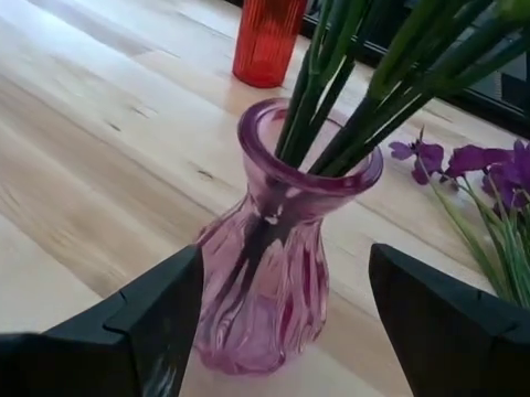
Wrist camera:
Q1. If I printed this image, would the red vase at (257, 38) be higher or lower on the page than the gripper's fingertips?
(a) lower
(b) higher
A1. (b)

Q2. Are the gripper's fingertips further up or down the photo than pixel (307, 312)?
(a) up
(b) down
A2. (a)

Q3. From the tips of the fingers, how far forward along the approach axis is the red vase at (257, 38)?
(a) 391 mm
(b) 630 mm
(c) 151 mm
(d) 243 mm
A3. (d)

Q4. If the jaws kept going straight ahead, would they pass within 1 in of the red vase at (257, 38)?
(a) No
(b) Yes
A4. (a)

